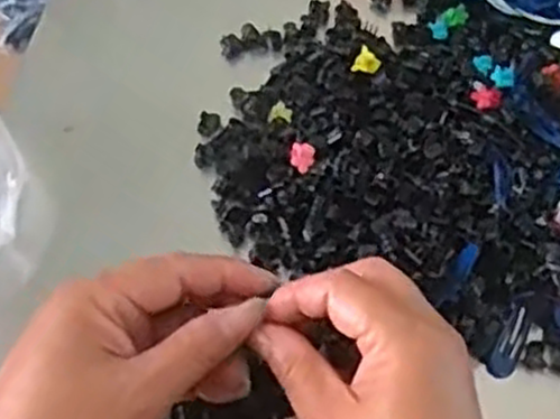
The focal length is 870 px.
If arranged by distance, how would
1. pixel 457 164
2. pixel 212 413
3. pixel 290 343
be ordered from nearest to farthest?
1. pixel 290 343
2. pixel 212 413
3. pixel 457 164

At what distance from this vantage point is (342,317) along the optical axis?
0.342 metres

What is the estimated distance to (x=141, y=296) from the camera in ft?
1.151

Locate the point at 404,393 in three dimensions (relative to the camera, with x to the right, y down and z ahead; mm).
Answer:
(45, 66, 312)

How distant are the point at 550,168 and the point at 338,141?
0.111 metres

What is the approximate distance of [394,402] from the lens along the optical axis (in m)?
0.313

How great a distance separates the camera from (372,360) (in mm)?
326

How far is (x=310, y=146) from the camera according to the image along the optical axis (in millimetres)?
450

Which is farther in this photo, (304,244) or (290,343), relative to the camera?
(304,244)

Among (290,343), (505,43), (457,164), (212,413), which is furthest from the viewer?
(505,43)

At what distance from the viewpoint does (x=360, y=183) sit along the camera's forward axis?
16.97 inches

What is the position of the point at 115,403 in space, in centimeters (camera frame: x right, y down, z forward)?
(-5.8, 6.9, 32.4)

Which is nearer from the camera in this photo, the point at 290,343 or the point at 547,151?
the point at 290,343

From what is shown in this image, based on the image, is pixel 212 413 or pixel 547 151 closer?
pixel 212 413

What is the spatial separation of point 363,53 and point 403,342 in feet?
0.673

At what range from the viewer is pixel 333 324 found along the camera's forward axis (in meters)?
0.344

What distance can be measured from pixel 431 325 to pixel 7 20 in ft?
1.404

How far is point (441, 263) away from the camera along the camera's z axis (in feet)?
1.360

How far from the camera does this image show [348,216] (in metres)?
0.428

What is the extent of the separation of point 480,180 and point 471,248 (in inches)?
1.51

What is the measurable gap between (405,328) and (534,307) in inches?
4.55

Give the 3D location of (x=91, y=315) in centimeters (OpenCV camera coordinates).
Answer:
(-7.0, 3.9, 34.1)

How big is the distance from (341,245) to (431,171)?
0.199ft
